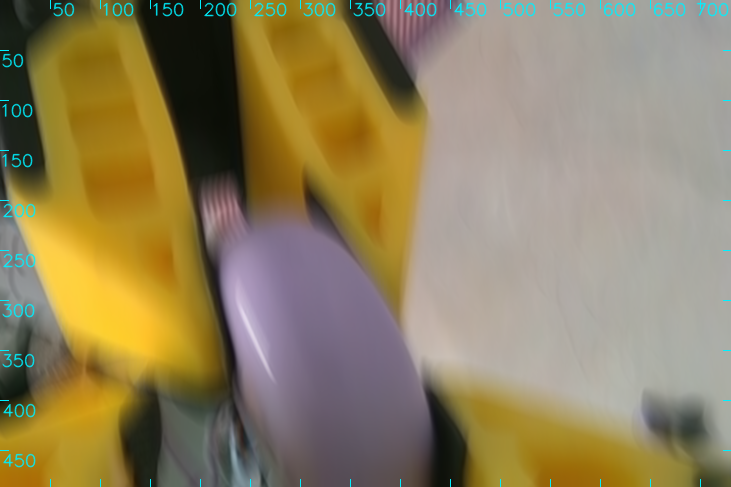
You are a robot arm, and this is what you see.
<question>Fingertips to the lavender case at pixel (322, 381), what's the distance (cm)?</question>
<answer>2.5</answer>
